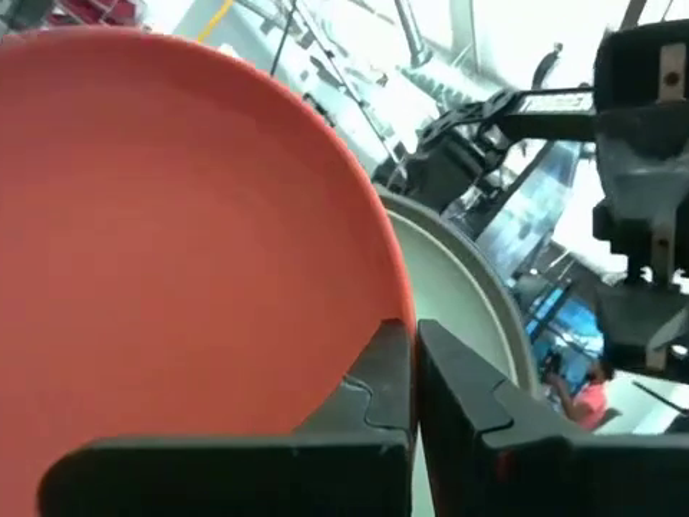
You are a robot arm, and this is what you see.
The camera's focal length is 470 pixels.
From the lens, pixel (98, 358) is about 152 mm away.
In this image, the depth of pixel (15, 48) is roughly 139 mm.
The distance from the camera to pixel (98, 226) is 155 mm.
